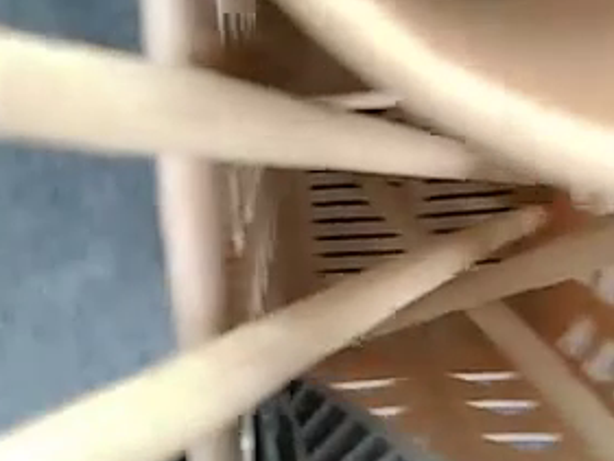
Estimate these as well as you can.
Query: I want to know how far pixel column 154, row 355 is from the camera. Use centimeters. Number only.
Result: 23.7
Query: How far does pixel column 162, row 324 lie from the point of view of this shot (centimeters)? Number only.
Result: 23.5
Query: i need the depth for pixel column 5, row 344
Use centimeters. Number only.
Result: 23.8
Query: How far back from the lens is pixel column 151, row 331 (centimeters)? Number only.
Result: 23.5
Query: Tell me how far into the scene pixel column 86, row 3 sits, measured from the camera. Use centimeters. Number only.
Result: 21.9
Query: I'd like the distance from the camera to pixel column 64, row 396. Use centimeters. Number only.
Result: 24.0
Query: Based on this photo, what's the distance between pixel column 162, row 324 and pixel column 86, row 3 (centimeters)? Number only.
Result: 7.6
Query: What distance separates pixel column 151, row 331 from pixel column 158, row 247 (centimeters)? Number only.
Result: 2.1
